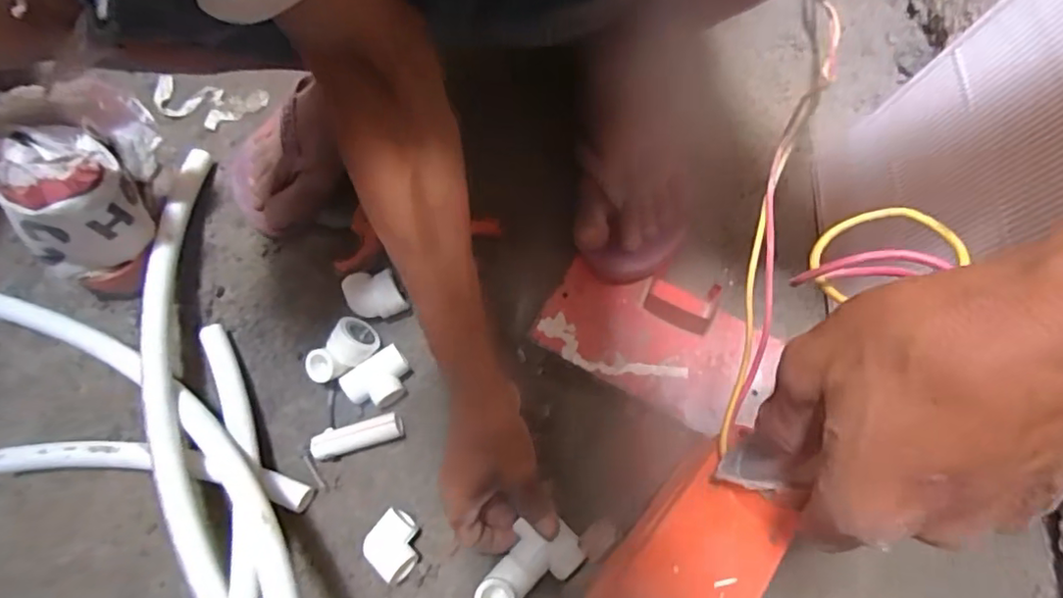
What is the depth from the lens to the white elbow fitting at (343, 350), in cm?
49.8
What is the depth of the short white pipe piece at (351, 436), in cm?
47.7
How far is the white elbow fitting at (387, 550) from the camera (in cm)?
44.8
